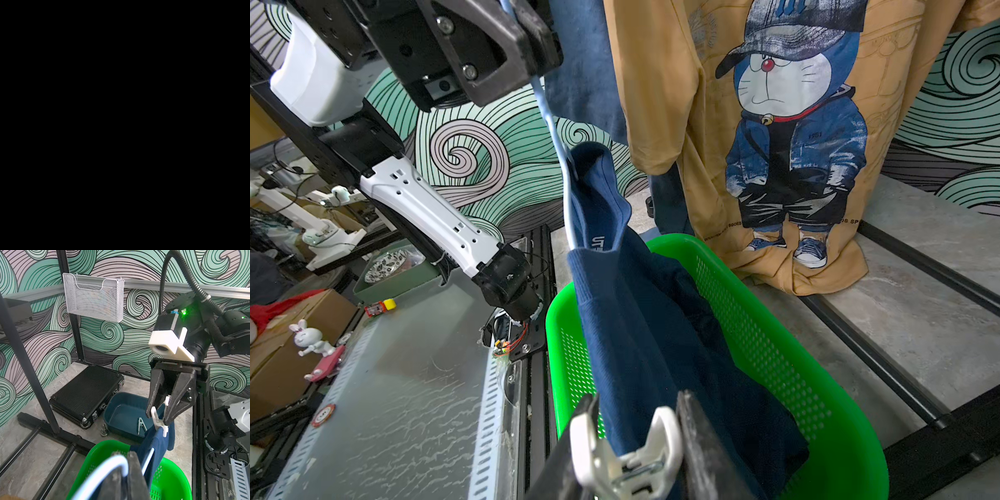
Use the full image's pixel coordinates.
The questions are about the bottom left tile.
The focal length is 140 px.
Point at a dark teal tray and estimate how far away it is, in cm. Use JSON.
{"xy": [119, 410], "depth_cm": 59.9}
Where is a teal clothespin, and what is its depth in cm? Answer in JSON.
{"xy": [140, 424], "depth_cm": 55.1}
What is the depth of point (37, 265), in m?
0.556
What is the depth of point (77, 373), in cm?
79.6
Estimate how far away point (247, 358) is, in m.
0.592
